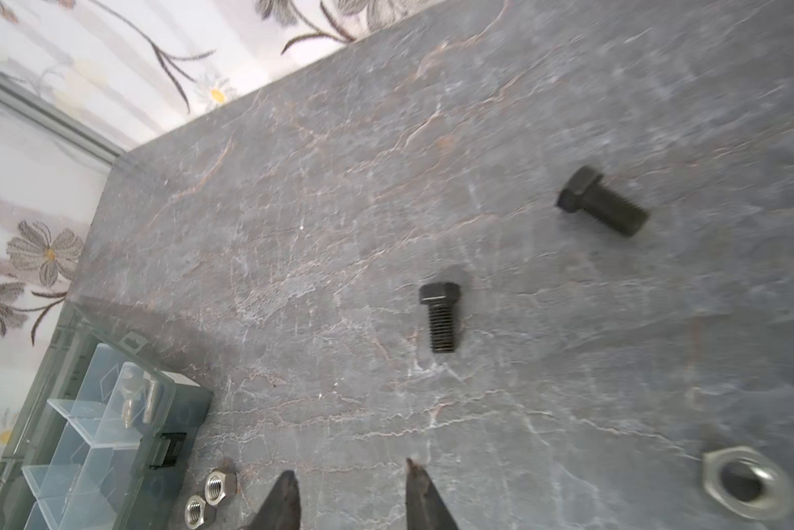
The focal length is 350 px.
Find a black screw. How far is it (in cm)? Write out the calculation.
Location: (440, 315)
Edges: (440, 282), (440, 353)
Size in the image = 353 - 282 = 71 px
Real size ≈ 4.1 cm
Distance = focal length * real size / size in the image = 350 * 4.1 / 71 = 20.2 cm
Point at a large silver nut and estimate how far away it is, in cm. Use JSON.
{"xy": [748, 490], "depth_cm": 13.8}
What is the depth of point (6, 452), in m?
0.513
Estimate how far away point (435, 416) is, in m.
0.216
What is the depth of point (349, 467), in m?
0.236
